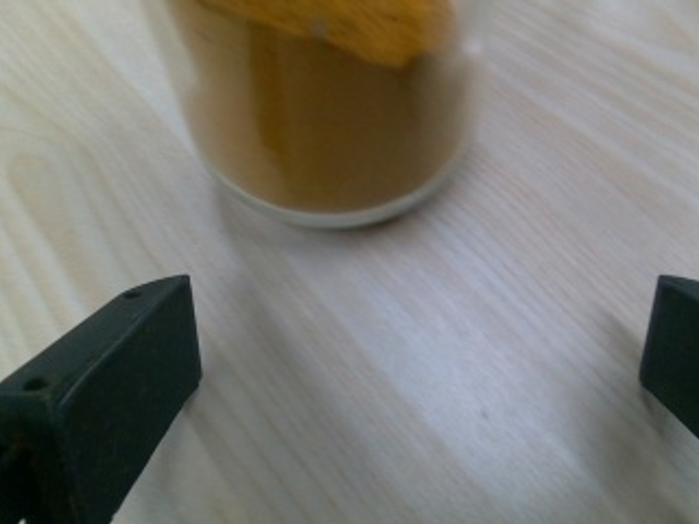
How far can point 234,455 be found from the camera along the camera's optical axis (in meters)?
0.124

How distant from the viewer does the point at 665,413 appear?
0.407ft

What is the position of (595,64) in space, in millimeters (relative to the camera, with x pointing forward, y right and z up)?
(181, 97, 78)

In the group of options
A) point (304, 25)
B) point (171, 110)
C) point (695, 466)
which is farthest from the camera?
point (171, 110)

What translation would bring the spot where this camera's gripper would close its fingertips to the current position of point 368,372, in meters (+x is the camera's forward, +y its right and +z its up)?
(0.020, -0.010, -0.022)

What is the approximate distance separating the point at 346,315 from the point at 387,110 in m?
0.059

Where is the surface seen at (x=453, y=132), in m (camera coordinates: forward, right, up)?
(0.146, 0.032, 0.040)

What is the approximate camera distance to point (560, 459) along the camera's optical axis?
0.120 m

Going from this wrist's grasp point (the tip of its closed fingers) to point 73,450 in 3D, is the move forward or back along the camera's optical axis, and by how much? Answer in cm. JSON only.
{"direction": "back", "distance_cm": 5.0}

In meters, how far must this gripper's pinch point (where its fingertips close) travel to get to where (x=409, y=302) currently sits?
0.029

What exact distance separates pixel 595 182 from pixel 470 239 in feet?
0.164

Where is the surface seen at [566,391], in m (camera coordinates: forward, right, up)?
(0.128, 0.060, -0.036)

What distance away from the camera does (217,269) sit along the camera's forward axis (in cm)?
14.8

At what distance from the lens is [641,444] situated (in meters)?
0.121

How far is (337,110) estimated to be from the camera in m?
0.108

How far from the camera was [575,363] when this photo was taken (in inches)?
5.15

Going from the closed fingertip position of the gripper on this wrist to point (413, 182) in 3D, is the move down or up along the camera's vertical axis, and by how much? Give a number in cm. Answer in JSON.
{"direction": "up", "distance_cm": 3.2}

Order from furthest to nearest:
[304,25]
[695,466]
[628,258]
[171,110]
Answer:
[171,110]
[628,258]
[695,466]
[304,25]

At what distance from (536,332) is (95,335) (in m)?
0.112

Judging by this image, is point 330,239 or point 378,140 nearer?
point 378,140

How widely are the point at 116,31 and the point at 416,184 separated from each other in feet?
0.472

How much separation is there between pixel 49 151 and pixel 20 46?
58 millimetres

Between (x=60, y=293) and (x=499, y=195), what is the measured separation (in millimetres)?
140

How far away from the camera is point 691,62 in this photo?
179 mm

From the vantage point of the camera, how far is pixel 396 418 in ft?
0.415

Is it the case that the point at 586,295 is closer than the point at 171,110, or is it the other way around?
the point at 586,295

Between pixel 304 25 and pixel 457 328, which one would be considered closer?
pixel 304 25
